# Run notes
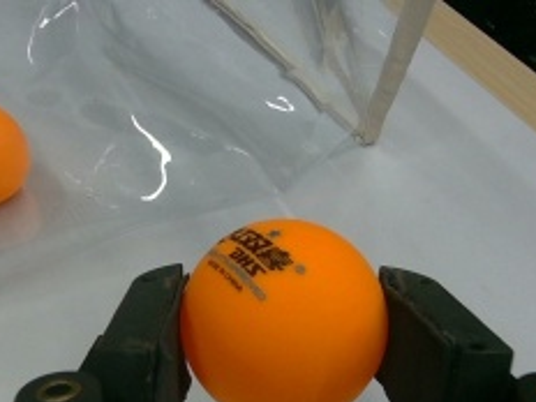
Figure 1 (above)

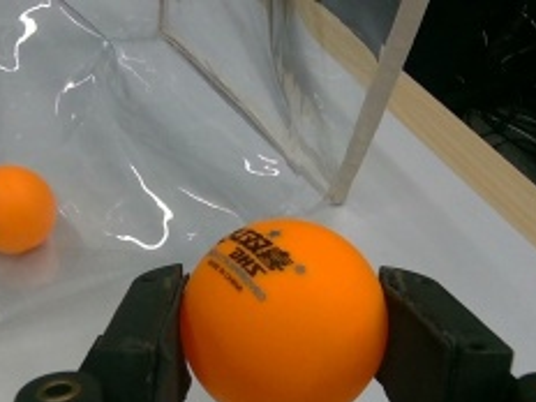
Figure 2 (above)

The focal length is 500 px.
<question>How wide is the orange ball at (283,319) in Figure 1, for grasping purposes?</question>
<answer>approx. 3.2 cm</answer>
